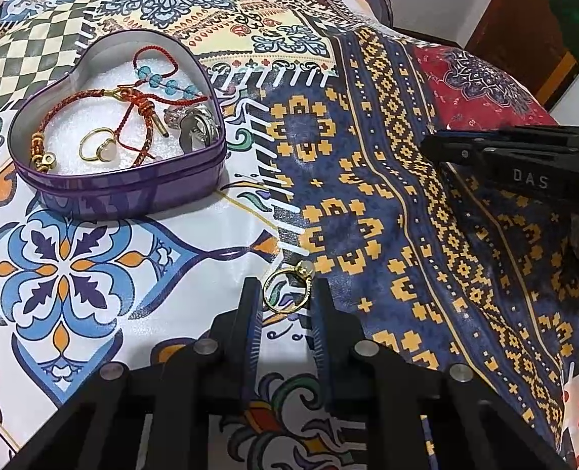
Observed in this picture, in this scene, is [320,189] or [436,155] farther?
[436,155]

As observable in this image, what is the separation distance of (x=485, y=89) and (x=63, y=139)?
30.8 cm

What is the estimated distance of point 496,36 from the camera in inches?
52.63

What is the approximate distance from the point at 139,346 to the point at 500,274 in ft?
0.611

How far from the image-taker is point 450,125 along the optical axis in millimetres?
213

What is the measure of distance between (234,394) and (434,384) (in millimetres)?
51

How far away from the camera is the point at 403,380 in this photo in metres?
0.065

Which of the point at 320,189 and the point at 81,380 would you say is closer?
the point at 81,380

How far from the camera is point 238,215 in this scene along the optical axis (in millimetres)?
138

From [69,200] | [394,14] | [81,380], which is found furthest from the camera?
[394,14]

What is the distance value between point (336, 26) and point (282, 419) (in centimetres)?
28.2

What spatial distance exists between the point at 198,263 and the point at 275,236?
0.036m

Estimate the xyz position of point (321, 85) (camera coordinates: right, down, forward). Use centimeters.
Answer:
(2.0, -9.3, 17.8)

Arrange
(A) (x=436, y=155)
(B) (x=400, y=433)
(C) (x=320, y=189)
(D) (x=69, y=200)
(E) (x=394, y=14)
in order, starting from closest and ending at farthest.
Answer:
(B) (x=400, y=433), (D) (x=69, y=200), (C) (x=320, y=189), (A) (x=436, y=155), (E) (x=394, y=14)

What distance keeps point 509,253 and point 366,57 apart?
0.565ft

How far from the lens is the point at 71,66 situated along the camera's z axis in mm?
142

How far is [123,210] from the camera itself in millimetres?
119

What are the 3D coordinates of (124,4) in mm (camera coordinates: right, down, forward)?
(-122, -165, 155)

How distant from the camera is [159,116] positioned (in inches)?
4.87

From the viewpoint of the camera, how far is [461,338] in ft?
0.421

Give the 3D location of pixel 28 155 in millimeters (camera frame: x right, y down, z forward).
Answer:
(-112, -31, 94)

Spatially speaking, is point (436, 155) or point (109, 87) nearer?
point (109, 87)

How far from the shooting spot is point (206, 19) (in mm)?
172
